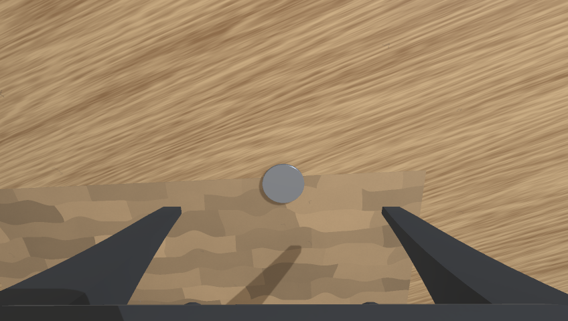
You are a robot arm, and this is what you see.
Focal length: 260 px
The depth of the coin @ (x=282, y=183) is 15.3 centimetres.
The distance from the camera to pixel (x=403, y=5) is 12.4 centimetres.
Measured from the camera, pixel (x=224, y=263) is 17.5 centimetres away.
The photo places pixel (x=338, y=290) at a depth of 18.3 centimetres.
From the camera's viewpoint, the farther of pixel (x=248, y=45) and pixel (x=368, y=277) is pixel (x=368, y=277).
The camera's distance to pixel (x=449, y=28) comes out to 12.8 centimetres.
